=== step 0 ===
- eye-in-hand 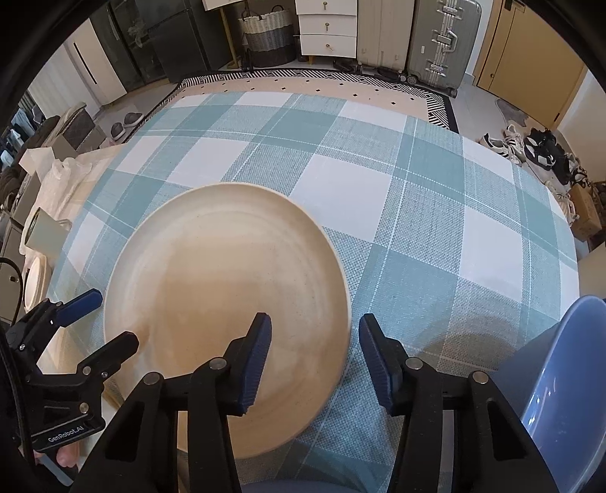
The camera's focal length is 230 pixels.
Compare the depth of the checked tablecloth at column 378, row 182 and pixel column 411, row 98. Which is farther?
pixel column 411, row 98
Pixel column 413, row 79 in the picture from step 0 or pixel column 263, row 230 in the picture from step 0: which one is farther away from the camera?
pixel column 413, row 79 in the picture from step 0
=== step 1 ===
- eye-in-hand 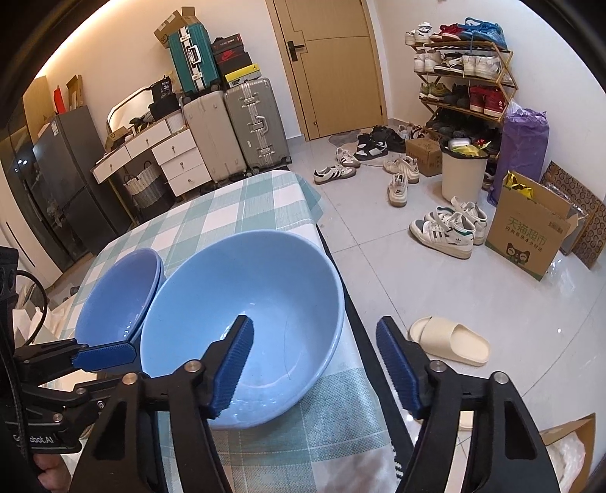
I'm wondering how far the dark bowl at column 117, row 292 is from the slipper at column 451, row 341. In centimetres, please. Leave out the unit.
85.4
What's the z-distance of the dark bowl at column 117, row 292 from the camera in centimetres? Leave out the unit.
26.1
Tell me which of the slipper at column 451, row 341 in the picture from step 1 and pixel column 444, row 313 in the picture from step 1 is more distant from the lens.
pixel column 444, row 313 in the picture from step 1
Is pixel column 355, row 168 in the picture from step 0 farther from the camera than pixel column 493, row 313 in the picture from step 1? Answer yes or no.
No
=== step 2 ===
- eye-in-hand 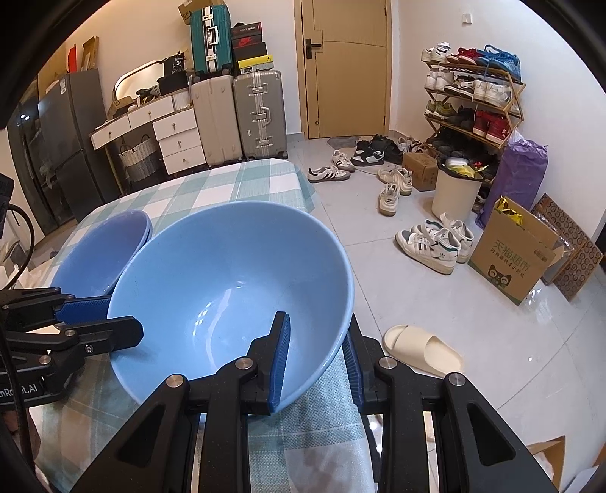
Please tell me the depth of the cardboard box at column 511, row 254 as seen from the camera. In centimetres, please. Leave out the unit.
71.1
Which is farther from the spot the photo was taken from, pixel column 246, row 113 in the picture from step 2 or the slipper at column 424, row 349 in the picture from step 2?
pixel column 246, row 113 in the picture from step 2
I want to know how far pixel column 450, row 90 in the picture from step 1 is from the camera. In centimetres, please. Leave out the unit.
107.4
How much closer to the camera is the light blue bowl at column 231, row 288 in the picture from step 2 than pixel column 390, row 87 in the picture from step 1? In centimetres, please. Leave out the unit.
172.5
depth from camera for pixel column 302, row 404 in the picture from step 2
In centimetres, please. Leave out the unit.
18.0
